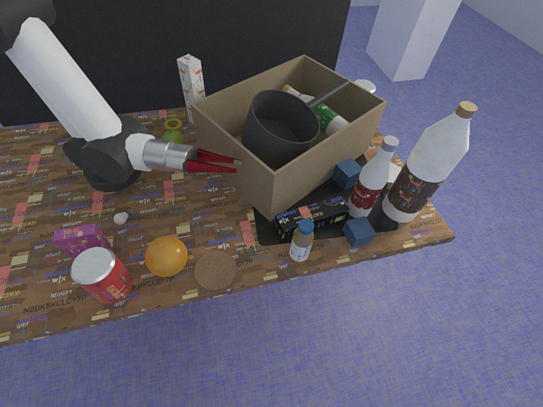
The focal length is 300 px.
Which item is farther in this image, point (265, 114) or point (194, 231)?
point (265, 114)

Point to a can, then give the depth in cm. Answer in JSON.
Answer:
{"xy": [102, 275], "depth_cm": 51.6}

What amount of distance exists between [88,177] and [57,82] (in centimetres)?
26.7

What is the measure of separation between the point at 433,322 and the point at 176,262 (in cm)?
126.9

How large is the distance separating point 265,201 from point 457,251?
1.367 meters

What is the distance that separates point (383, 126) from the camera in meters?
2.181

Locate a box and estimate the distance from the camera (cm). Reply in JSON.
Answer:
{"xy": [191, 81], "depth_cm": 79.5}

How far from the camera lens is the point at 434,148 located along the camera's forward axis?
570mm

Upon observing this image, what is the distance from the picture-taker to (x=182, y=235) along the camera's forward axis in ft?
2.282

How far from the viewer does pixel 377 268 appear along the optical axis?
1497mm

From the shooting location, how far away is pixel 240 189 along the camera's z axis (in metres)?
0.760

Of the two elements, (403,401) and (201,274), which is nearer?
(201,274)

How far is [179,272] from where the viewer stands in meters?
0.642

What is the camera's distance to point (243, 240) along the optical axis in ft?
2.286

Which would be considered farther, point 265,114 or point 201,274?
point 265,114

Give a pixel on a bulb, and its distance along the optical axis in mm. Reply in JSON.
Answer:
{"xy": [122, 217], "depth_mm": 690}

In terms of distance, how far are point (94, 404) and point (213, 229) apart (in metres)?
0.946

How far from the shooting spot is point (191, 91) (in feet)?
2.714

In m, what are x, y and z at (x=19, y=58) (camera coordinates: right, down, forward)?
(-0.431, -0.247, 0.507)

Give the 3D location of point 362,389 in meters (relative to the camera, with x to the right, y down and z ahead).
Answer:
(0.360, 0.737, 1.180)
